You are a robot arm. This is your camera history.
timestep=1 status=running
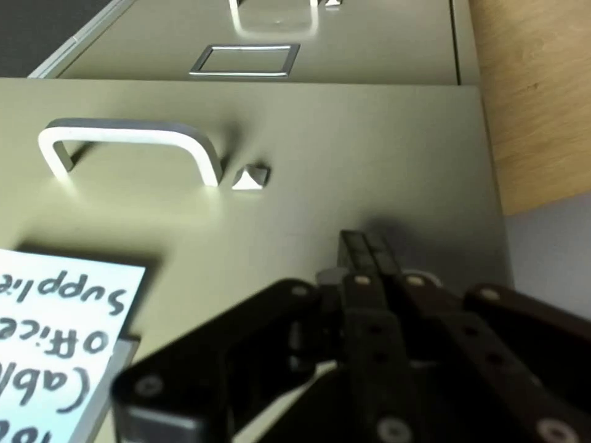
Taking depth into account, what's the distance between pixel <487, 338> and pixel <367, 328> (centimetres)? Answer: 2.5 cm.
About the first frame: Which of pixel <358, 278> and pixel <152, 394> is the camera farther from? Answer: Pixel <358, 278>.
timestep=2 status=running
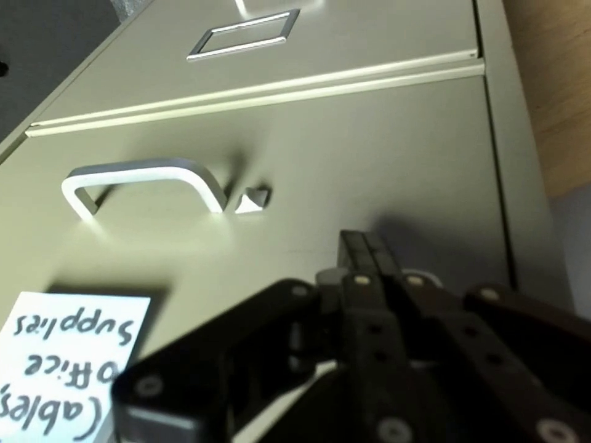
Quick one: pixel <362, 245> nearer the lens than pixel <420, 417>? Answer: No.
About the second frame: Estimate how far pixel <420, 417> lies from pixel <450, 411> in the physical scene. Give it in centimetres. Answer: 1.5 cm.
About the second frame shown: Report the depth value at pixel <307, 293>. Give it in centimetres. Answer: 11.9 cm.
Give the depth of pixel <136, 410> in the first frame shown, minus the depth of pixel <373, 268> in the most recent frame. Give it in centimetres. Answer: -6.0 cm.
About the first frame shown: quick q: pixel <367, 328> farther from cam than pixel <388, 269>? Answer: No.
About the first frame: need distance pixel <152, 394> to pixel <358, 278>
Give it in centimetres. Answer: 6.6 cm.
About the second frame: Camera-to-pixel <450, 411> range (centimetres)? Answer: 8.5 cm.
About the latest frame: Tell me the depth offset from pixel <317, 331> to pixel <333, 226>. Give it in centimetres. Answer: 13.5 cm.
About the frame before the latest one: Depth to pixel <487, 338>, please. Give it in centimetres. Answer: 9.7 cm.
